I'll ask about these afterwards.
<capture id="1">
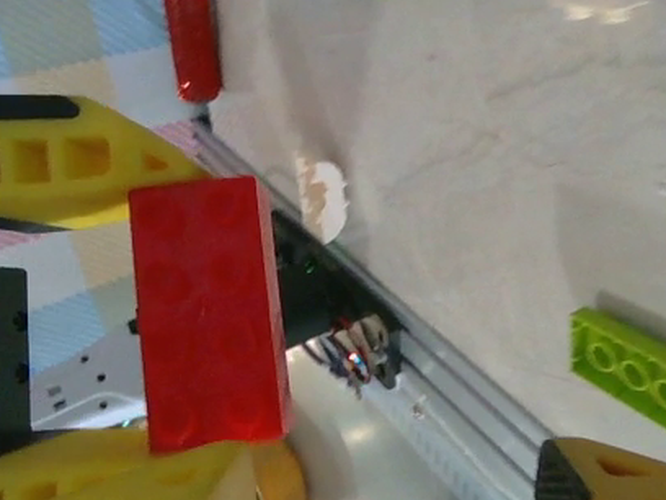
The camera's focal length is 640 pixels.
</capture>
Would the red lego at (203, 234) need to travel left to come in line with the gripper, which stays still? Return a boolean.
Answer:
false
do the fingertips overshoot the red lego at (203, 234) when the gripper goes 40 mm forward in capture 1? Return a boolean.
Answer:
false
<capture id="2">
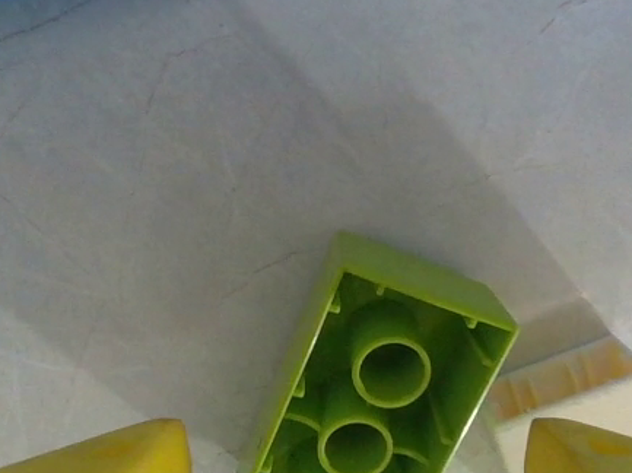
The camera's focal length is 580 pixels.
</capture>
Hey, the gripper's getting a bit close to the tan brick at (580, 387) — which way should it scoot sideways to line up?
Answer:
right
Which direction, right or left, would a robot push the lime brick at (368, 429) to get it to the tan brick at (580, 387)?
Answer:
right
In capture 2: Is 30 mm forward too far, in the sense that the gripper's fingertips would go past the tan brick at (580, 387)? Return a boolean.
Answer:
true
